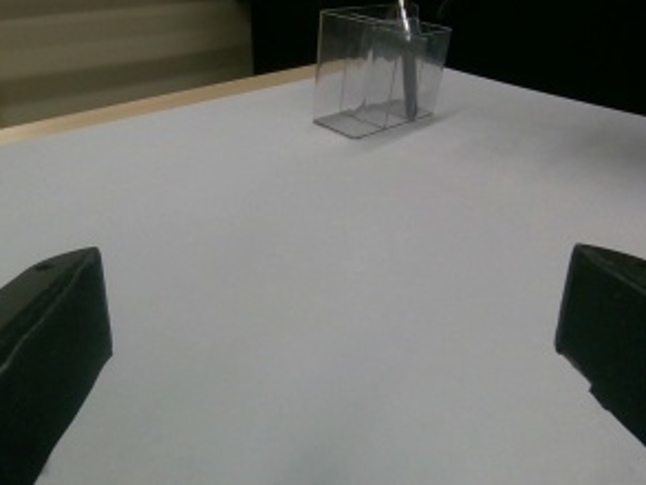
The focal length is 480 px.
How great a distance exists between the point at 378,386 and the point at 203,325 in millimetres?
86

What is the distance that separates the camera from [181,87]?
5.645ft

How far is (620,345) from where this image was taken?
3.20 inches

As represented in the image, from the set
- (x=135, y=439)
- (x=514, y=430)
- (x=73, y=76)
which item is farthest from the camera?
(x=73, y=76)

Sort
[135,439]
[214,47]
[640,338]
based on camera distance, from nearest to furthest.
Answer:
[640,338]
[135,439]
[214,47]

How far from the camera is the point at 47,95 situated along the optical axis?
136.7 centimetres

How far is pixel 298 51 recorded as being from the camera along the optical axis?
1336 millimetres

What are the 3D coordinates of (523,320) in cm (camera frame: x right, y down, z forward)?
(10.2, 4.0, 25.4)

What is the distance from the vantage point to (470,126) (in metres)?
0.487

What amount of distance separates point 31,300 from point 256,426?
135 millimetres

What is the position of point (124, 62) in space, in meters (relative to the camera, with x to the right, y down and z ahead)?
(-0.651, -0.589, 1.507)

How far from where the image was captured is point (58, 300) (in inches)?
2.80

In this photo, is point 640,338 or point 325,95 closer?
point 640,338

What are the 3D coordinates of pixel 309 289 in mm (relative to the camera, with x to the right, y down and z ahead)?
(-8, 25, 256)

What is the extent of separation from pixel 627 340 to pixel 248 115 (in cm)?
42.9

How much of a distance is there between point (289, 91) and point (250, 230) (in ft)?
0.957

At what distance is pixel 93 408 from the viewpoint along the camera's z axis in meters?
0.182

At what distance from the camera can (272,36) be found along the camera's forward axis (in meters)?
1.391

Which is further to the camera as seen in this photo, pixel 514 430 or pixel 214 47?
pixel 214 47

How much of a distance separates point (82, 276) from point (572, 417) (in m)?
0.204

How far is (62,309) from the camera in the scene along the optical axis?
7.2 centimetres

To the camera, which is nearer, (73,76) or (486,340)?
(486,340)

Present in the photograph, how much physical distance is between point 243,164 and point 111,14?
4.423ft
